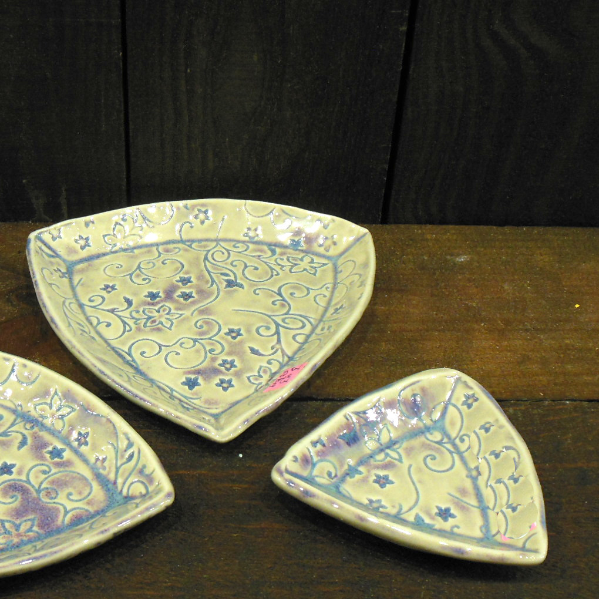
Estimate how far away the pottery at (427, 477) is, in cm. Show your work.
Opposite edges: (286, 451), (546, 555)
Real size ≈ 12.0 cm
Size in pixels = √((546 − 286)² + (555 − 451)²) = 280 px
Focal length ≈ 1170 px
Distance from the camera = focal length × real size ÷ size in pixels = 1170 × 12.0 ÷ 280 = 50.1 cm
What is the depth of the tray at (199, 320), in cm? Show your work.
Opposite edges: (30, 274), (374, 274)
Real size ≈ 17.0 cm
Size in pixels = 374 − 30 = 344 px
Distance from the camera = focal length × real size ÷ size in pixels = 1170 × 17.0 ÷ 344 = 57.8 cm
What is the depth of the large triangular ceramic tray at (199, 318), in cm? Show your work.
Opposite edges: (33, 284), (374, 284)
Real size ≈ 16.9 cm
Size in pixels = 374 − 33 = 341 px
Distance from the camera = focal length × real size ÷ size in pixels = 1170 × 16.9 ÷ 341 = 58.0 cm
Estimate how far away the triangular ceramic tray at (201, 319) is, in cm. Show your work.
Opposite edges: (30, 275), (375, 275)
Real size ≈ 17.0 cm
Size in pixels = 375 − 30 = 345 px
Distance from the camera = focal length × real size ÷ size in pixels = 1170 × 17.0 ÷ 345 = 57.7 cm
